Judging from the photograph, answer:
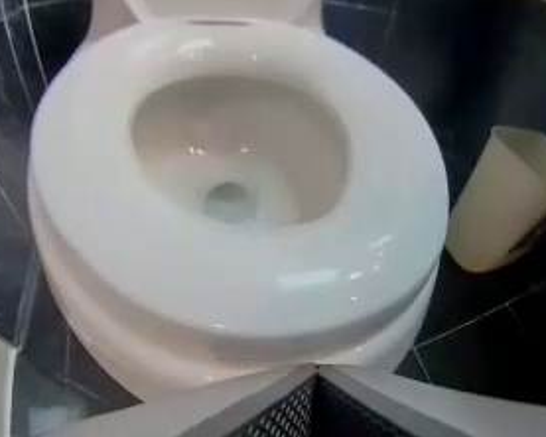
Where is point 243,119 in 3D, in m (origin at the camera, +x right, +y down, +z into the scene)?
(-0.047, -0.151, 0.442)

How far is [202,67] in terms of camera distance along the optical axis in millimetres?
379

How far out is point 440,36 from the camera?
74.7 centimetres

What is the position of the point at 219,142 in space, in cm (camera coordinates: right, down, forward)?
(-8.6, -12.0, 46.8)

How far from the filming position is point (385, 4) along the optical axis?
2.185ft

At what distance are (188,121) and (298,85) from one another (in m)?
0.166

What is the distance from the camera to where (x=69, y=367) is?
488mm

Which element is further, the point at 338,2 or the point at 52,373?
the point at 338,2

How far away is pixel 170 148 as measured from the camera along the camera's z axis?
418 millimetres

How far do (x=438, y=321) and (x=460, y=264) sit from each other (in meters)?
0.172

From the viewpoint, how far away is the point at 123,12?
0.376m

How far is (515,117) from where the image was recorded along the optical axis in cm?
62.0

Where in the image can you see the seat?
(357, 256)

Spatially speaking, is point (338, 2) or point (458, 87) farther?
point (458, 87)

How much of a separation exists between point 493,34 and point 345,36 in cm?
41.6

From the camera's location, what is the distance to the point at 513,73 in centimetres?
58.9

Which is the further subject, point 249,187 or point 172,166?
point 249,187

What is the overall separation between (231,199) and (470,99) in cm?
80.5
